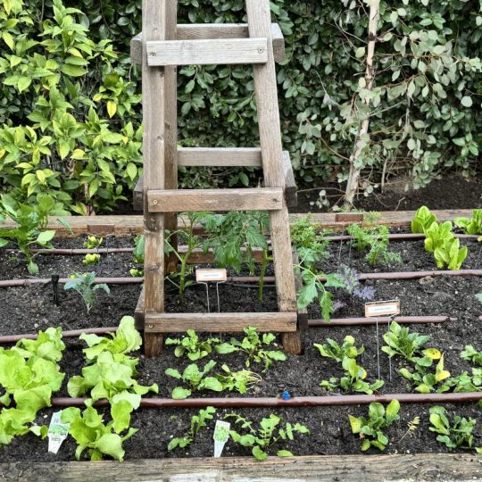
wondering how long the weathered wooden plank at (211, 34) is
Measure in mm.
roughly 337 mm

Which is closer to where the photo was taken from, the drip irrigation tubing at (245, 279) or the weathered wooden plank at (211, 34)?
the weathered wooden plank

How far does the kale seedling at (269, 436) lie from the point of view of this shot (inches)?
roughly 62.4 in

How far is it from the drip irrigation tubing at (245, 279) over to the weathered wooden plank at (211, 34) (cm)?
roughly 62.3 cm

